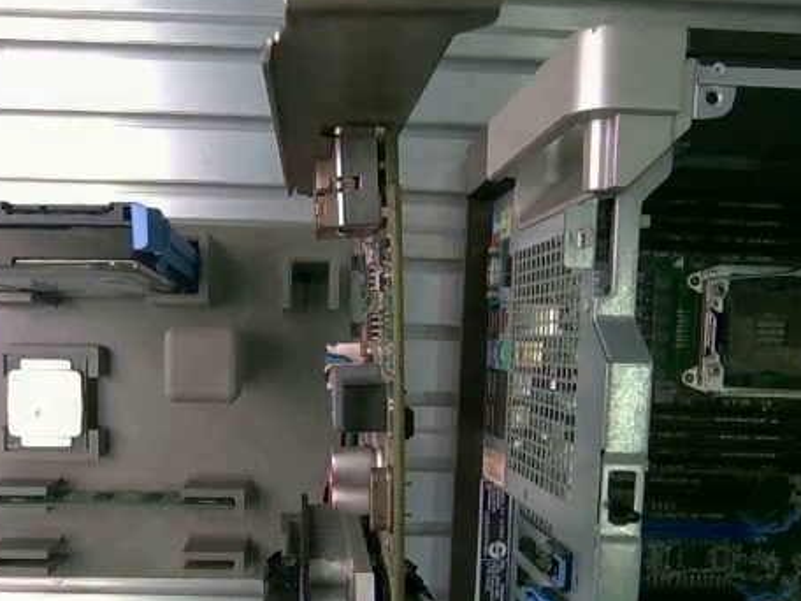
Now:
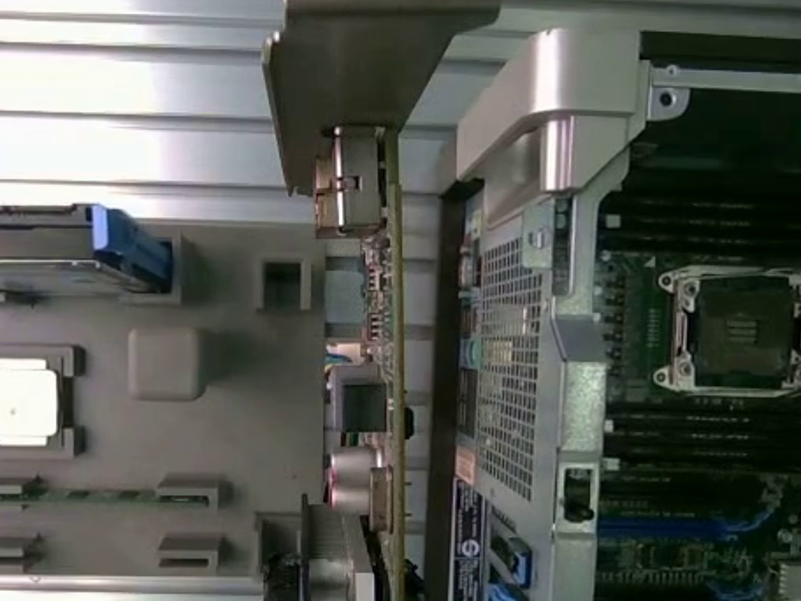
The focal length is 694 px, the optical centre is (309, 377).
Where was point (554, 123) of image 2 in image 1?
[597, 122]
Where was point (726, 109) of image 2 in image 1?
[768, 108]
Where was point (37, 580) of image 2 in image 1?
[59, 582]
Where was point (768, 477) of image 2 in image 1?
[797, 478]
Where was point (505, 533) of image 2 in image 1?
[535, 534]
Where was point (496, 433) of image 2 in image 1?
[526, 434]
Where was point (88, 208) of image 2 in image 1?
[126, 207]
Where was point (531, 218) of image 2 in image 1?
[572, 218]
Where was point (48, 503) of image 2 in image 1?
[73, 505]
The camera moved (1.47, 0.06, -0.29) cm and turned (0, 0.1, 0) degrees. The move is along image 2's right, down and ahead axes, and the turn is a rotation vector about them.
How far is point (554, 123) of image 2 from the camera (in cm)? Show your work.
In image 1: (597, 122)
Lens distortion: small
Without the rotation = (597, 122) rotated by (0, -0.1, 0) degrees = (596, 122)
Shift in x = 596 - 554 = 42 px
Pixels from centre = 596 - 309 = 287 px
Depth = (focal length * move right - pixels from centre * move ahead) / shift = (694 * 1.47 - 287 * (-0.29)) / 42 = (1020.18 - (-83.23)) / 42 = 1103.41 / 42 = 26.3 cm
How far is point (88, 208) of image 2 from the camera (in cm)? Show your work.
In image 1: (126, 207)
Lens distortion: small
Without the rotation = (126, 207) rotated by (0, -0.1, 0) degrees = (125, 207)
Shift in x = 125 - 88 = 37 px
Pixels from centre = 125 - 309 = -184 px
Depth = (focal length * move right - pixels from centre * move ahead) / shift = (694 * 1.47 - (-184) * (-0.29)) / 37 = (1020.18 - 53.36) / 37 = 966.82 / 37 = 26.1 cm
